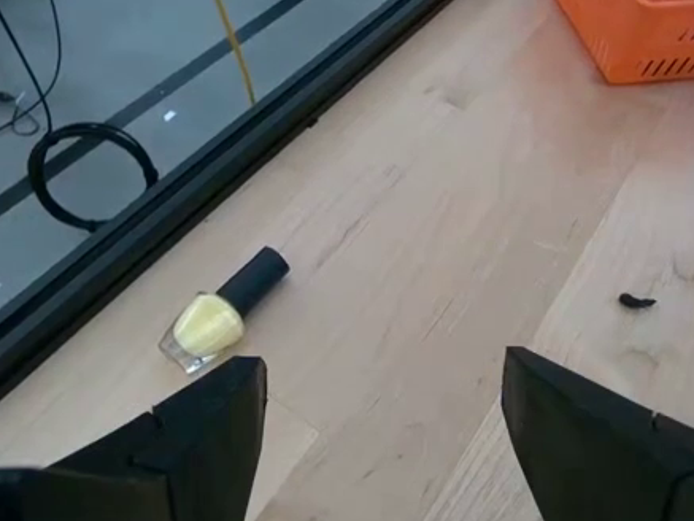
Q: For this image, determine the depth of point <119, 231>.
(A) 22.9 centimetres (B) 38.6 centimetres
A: A
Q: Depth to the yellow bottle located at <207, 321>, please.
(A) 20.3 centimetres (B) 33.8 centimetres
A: A
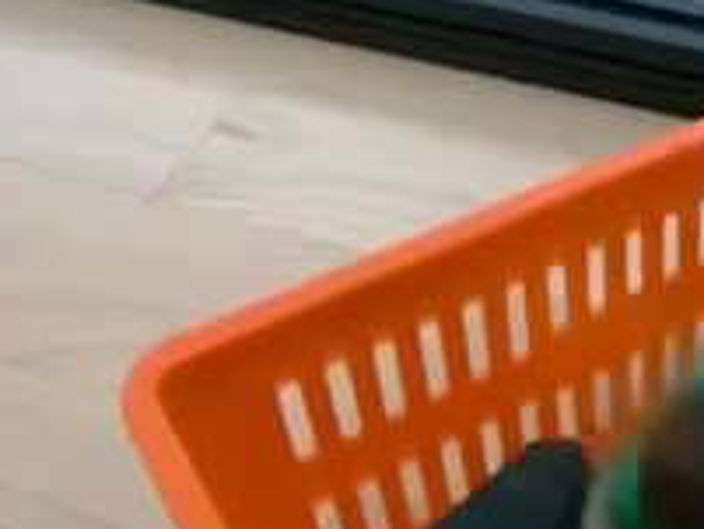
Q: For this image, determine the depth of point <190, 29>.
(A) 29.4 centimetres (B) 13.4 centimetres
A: A
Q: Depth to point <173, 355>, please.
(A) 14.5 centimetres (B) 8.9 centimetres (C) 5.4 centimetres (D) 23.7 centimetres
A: A
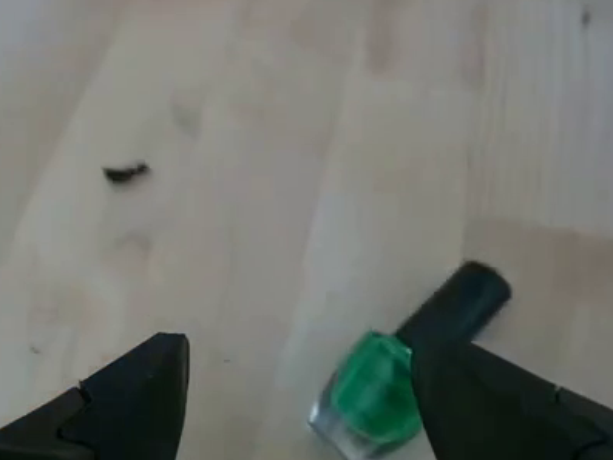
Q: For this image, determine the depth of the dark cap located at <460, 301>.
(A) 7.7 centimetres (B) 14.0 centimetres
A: B
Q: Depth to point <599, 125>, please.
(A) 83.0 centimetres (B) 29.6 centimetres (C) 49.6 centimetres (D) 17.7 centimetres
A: D
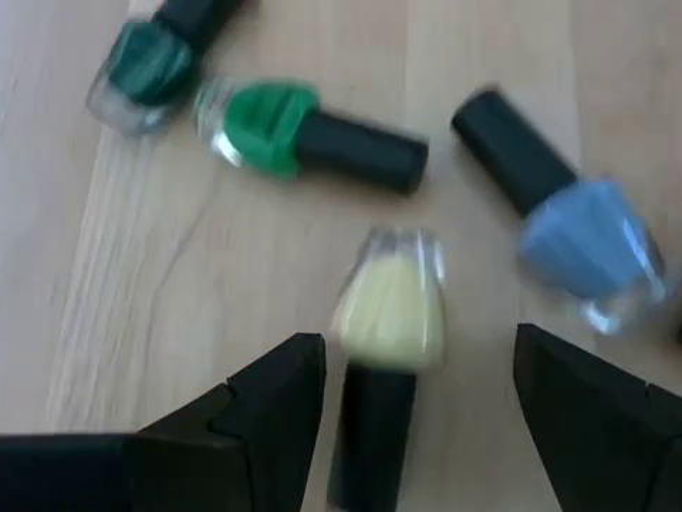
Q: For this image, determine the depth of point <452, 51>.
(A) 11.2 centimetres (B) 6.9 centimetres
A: A
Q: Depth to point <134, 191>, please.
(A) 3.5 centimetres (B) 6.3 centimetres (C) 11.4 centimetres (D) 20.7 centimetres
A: C
